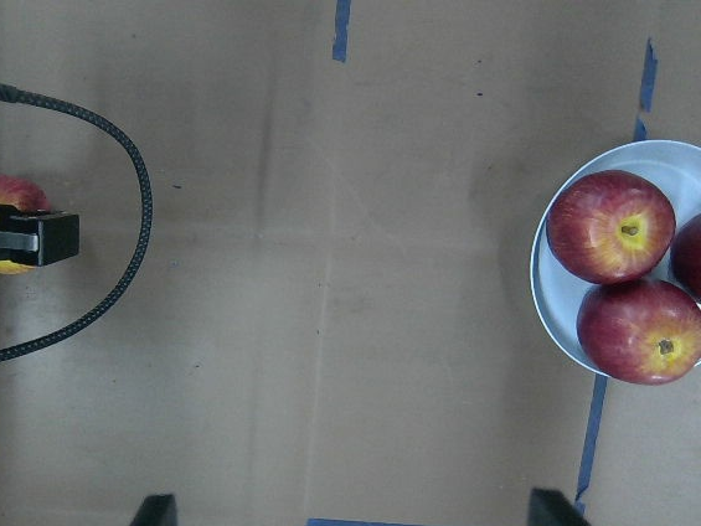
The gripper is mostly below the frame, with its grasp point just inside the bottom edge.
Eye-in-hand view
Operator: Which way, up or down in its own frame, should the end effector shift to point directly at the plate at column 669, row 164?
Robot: up
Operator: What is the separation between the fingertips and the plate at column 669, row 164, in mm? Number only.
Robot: 418
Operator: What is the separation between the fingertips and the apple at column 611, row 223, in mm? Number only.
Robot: 312
